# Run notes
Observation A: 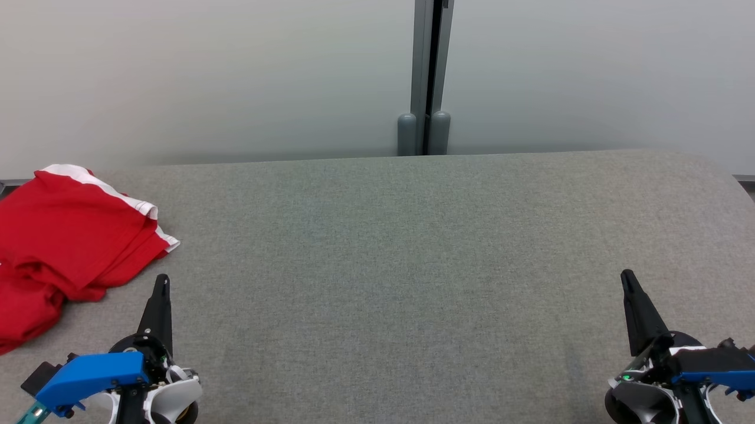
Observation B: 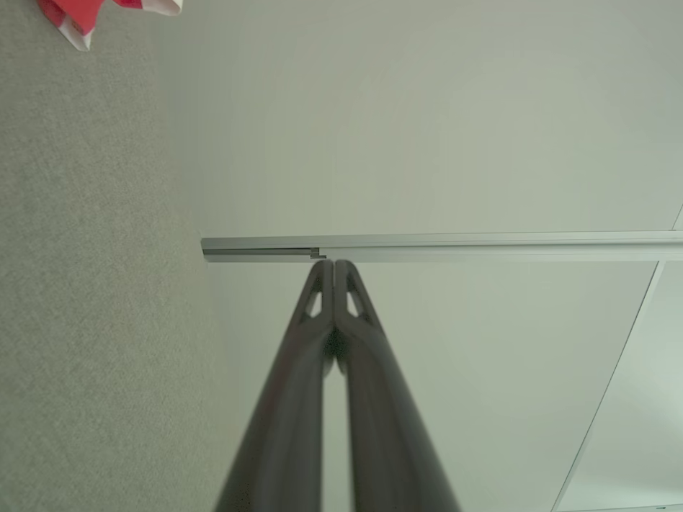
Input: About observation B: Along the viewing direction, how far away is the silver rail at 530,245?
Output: 73.7 centimetres.
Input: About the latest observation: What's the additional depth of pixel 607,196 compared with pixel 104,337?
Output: 47.2 centimetres.
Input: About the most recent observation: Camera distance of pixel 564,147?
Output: 65.9 centimetres.
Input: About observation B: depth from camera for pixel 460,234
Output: 73.3 centimetres.
